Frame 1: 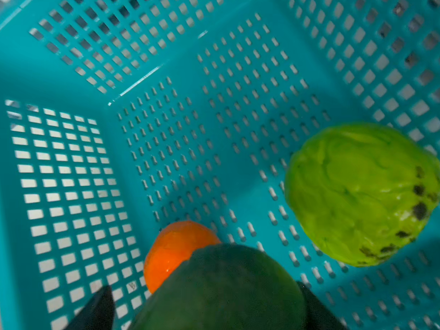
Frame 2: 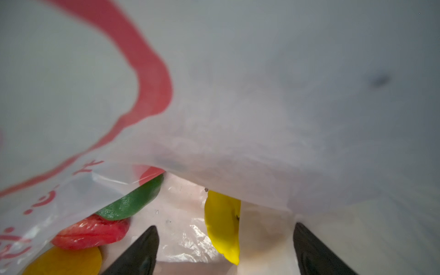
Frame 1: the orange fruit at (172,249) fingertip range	2.5in
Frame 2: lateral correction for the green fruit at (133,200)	3.2in left
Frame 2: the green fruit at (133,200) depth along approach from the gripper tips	1.8in
